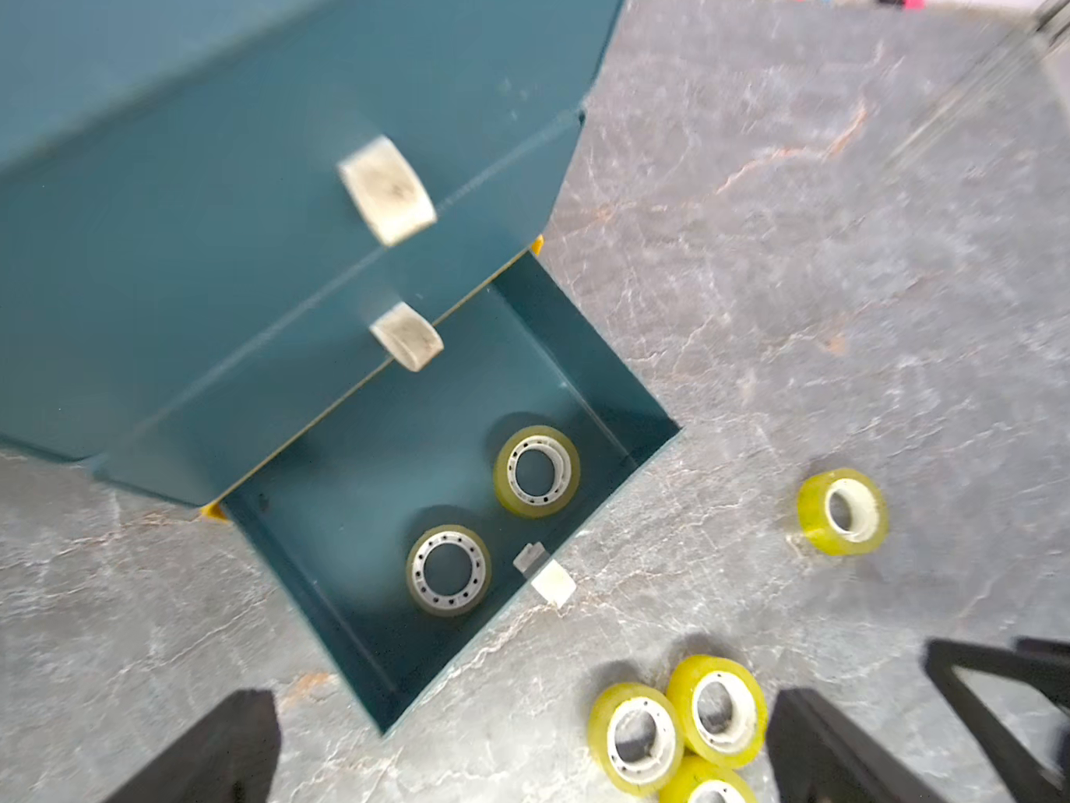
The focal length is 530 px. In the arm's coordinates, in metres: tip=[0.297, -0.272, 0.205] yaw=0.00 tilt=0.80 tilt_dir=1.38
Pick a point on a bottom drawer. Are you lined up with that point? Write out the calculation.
Bottom drawer: at (385, 473)
Going straight down, the gripper lands at: (453, 650)
Gap right in the picture ~ -0.036 m
Gap up in the picture ~ 0.081 m
Picture right, in the arm's axes = (cos(yaw), sin(yaw)) = (cos(0.00), sin(0.00)) = (1.000, 0.000)
Picture up, in the arm's axes = (-sin(yaw), cos(yaw)) = (0.000, 1.000)
Move = gap right * picture right + gap up * picture up = -0.036 * (1.000, 0.000) + 0.081 * (0.000, 1.000) = (-0.036, 0.081) m
Goal = tip + move = (0.297, -0.272) + (-0.036, 0.081) = (0.261, -0.191) m
Distance to move = sqrt((-0.036)**2 + 0.081**2) = 0.089 m
Lined up (within 0.02 m)? 0.089 >= 0.02, so no
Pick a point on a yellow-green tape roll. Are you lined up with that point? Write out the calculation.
Yellow-green tape roll: at (842, 506)
Going straight down, the gripper lands at: (453, 650)
Gap right in the picture ~ 0.243 m
Gap up in the picture ~ 0.069 m
Picture right, in the arm's axes = (cos(yaw), sin(yaw)) = (cos(0.00), sin(0.00)) = (1.000, 0.000)
Picture up, in the arm's axes = (-sin(yaw), cos(yaw)) = (0.000, 1.000)
Move = gap right * picture right + gap up * picture up = 0.243 * (1.000, 0.000) + 0.069 * (0.000, 1.000) = (0.243, 0.069) m
Goal = tip + move = (0.297, -0.272) + (0.243, 0.069) = (0.540, -0.203) m
Distance to move = sqrt(0.243**2 + 0.069**2) = 0.253 m
Lined up (within 0.02 m)? 0.253 >= 0.02, so no
